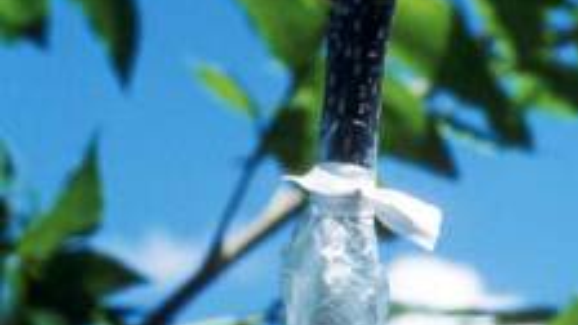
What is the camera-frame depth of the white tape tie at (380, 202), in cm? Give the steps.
Edge pixels: (283, 176), (435, 247)
True size parallel to the image plane ≈ 3.2 cm
Size in the image = √((435 - 283)² + (247 - 176)²) = 168 px
Focal length ≈ 3720 px
Distance from the camera = focal length · true size / size in the image = 3720 · 3.2 / 168 = 70.9 cm
